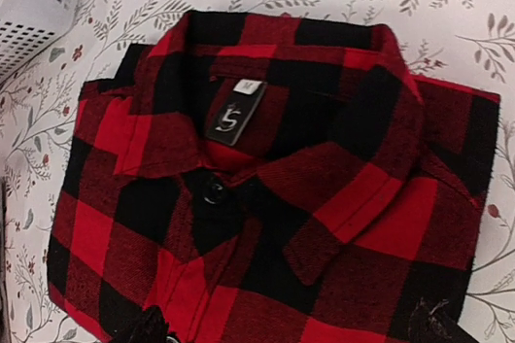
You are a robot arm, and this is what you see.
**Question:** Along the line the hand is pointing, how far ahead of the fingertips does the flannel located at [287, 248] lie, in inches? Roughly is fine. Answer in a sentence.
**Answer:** Moving straight along its axis, the tool tip reaches the level of the flannel located at [287, 248] after 2 in.

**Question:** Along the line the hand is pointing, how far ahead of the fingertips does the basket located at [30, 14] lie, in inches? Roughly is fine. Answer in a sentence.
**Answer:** Moving straight along its axis, the tool tip reaches the level of the basket located at [30, 14] after 8 in.

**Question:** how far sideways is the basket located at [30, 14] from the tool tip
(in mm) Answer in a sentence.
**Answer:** Centering the tool tip on the basket located at [30, 14] calls for a sideways translation of 234 mm to the left.

